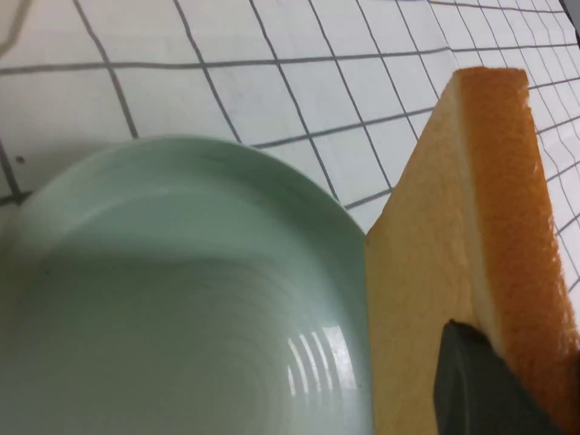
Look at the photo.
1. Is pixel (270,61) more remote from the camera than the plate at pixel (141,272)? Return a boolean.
True
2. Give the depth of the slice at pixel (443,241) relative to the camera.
4.6 inches.
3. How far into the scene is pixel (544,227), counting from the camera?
3.8 inches.
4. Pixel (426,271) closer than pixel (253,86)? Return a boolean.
True
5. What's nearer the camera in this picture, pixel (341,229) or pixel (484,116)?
Pixel (484,116).
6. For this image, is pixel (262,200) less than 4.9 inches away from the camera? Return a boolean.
False
